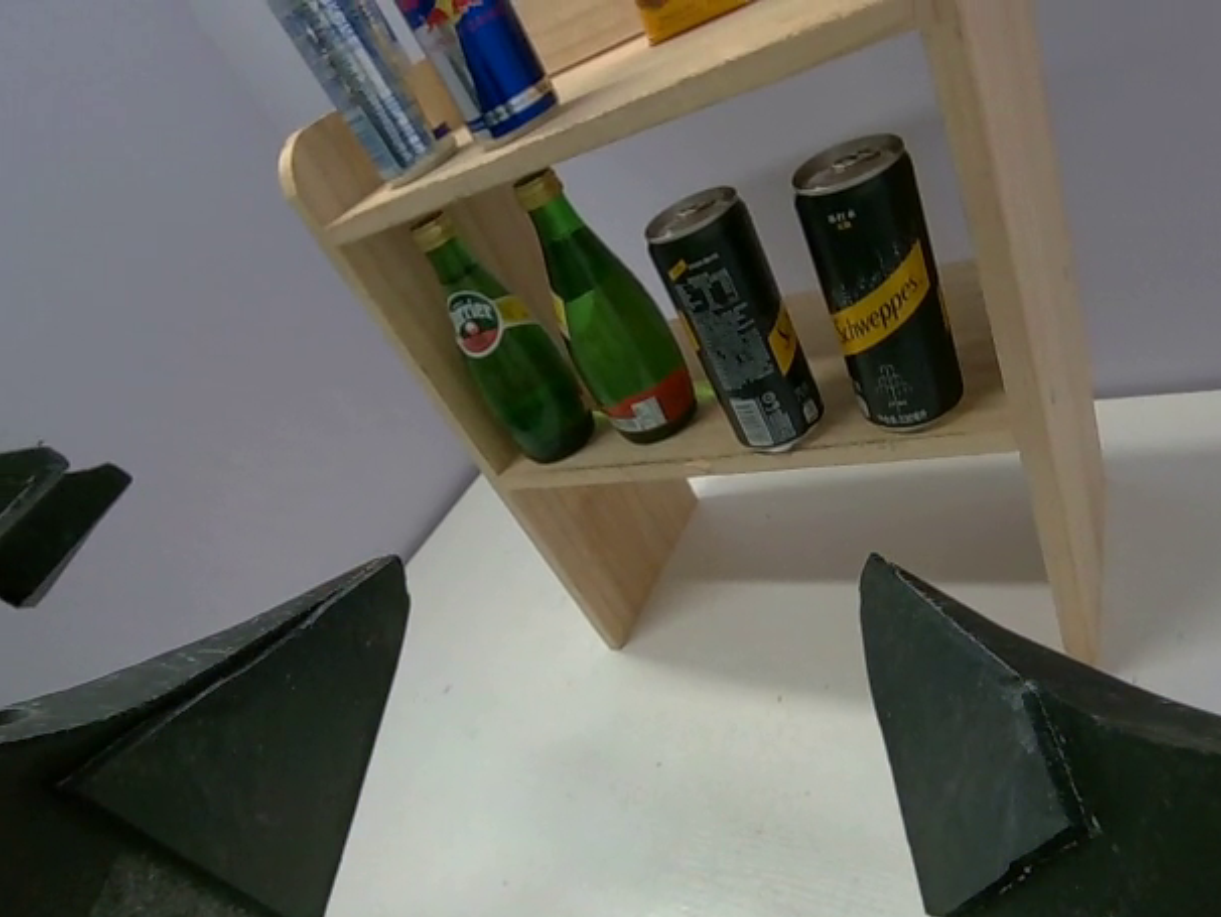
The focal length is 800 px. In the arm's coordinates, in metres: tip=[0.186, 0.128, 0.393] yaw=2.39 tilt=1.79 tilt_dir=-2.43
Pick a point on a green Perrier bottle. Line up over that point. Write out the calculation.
Green Perrier bottle: at (625, 351)
Going straight down, the gripper lands: below the picture
Offset right in the picture ≈ -0.073 m
Offset up in the picture ≈ 0.345 m
Picture right, in the arm's axes = (cos(yaw), sin(yaw)) = (cos(2.39), sin(2.39)) = (-0.731, 0.683)
Picture up, in the arm's axes = (-sin(yaw), cos(yaw)) = (-0.683, -0.731)
Move = offset right × picture right + offset up × picture up = -0.073 × (-0.731, 0.683) + 0.345 × (-0.683, -0.731) = (-0.182, -0.302) m
New position = tip + move = (0.186, 0.128) + (-0.182, -0.302) = (0.004, -0.174) m
Distance to move = √((-0.182)² + (-0.302)²) = 0.353 m
Lined up before the move (within 0.02 m)? 0.353 ≥ 0.02, so no
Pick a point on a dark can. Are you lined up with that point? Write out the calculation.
Dark can: at (857, 202)
Going straight down, the gripper lands: below the picture
Offset right in the picture ≈ 0.080 m
Offset up in the picture ≈ 0.254 m
Picture right, in the arm's axes = (cos(yaw), sin(yaw)) = (cos(2.39), sin(2.39)) = (-0.731, 0.683)
Picture up, in the arm's axes = (-sin(yaw), cos(yaw)) = (-0.683, -0.731)
Move = offset right × picture right + offset up × picture up = 0.080 × (-0.731, 0.683) + 0.254 × (-0.683, -0.731) = (-0.232, -0.131) m
New position = tip + move = (0.186, 0.128) + (-0.232, -0.131) = (-0.046, -0.003) m
Distance to move = √((-0.232)² + (-0.131)²) = 0.266 m
Lined up (within 0.02 m)? 0.266 ≥ 0.02, so no
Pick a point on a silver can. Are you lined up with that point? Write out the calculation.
Silver can: at (343, 39)
Going straight down, the gripper lands: below the picture
Offset right in the picture ≈ -0.136 m
Offset up in the picture ≈ 0.380 m
Picture right, in the arm's axes = (cos(yaw), sin(yaw)) = (cos(2.39), sin(2.39)) = (-0.731, 0.683)
Picture up, in the arm's axes = (-sin(yaw), cos(yaw)) = (-0.683, -0.731)
Move = offset right × picture right + offset up × picture up = -0.136 × (-0.731, 0.683) + 0.380 × (-0.683, -0.731) = (-0.160, -0.371) m
New position = tip + move = (0.186, 0.128) + (-0.160, -0.371) = (0.026, -0.243) m
Distance to move = √((-0.160)² + (-0.371)²) = 0.404 m
Lined up (within 0.02 m)? 0.404 ≥ 0.02, so no
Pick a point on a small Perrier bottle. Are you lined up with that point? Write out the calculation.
Small Perrier bottle: at (522, 373)
Going straight down, the gripper lands: below the picture
Offset right in the picture ≈ -0.152 m
Offset up in the picture ≈ 0.372 m
Picture right, in the arm's axes = (cos(yaw), sin(yaw)) = (cos(2.39), sin(2.39)) = (-0.731, 0.683)
Picture up, in the arm's axes = (-sin(yaw), cos(yaw)) = (-0.683, -0.731)
Move = offset right × picture right + offset up × picture up = -0.152 × (-0.731, 0.683) + 0.372 × (-0.683, -0.731) = (-0.143, -0.376) m
New position = tip + move = (0.186, 0.128) + (-0.143, -0.376) = (0.043, -0.248) m
Distance to move = √((-0.143)² + (-0.376)²) = 0.402 m
Lined up (within 0.02 m)? 0.402 ≥ 0.02, so no
